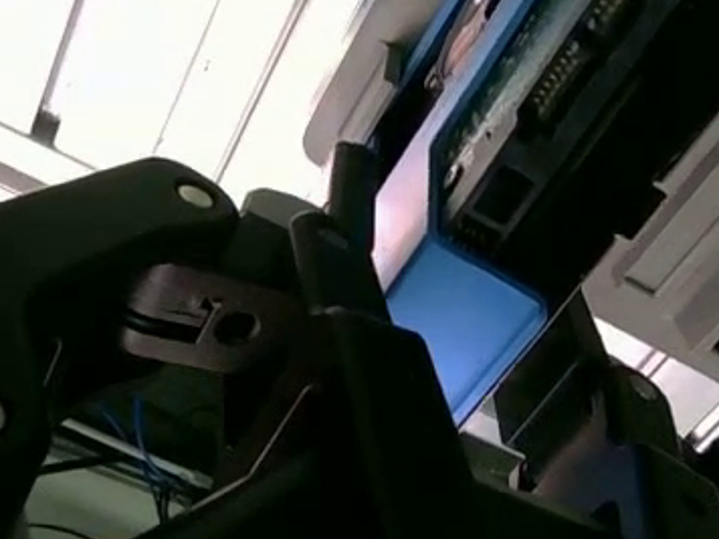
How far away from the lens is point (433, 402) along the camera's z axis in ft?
0.286

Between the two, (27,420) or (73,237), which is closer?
(27,420)

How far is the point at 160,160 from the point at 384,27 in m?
0.151

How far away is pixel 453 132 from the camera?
13.8 cm

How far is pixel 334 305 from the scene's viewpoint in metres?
0.099

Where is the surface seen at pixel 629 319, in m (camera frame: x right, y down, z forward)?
(0.099, 0.019, 0.290)

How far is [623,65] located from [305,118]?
17.7 centimetres

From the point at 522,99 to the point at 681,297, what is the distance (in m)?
0.197

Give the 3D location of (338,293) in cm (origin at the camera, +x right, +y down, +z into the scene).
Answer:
(-0.3, 0.3, 10.3)

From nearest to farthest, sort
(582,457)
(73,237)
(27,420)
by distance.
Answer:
(27,420), (73,237), (582,457)

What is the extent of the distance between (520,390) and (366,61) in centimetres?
14.4

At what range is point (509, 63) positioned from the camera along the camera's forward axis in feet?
0.425

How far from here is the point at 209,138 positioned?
27.6cm

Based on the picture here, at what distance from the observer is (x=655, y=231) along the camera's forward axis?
26.9 centimetres

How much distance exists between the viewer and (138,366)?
10.7 centimetres

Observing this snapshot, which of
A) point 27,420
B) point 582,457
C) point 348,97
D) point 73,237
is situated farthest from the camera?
point 348,97

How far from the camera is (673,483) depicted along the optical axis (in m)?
0.096

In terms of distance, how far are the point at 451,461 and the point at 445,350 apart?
4.3 cm

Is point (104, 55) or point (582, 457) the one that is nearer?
point (582, 457)

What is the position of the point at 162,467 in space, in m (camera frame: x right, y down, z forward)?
(-0.278, 0.281, 1.131)

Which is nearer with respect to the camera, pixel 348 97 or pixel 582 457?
pixel 582 457

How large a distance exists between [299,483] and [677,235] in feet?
0.731

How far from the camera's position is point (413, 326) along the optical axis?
121 mm
